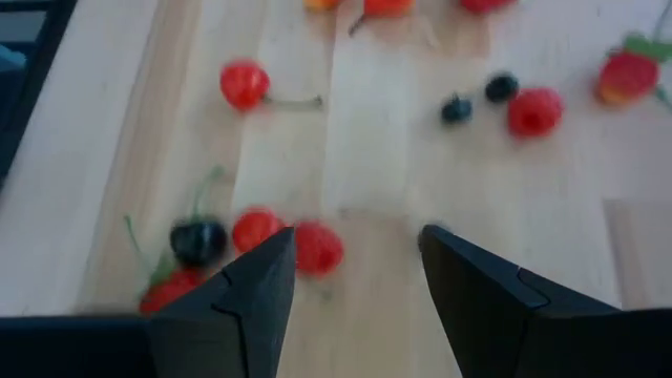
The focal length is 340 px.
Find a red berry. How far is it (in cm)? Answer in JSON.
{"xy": [317, 249], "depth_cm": 14.6}
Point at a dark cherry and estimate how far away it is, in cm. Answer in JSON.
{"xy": [197, 240], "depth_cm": 15.3}
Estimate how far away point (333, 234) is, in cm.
15.1
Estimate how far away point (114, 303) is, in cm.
16.6
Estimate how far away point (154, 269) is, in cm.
16.8
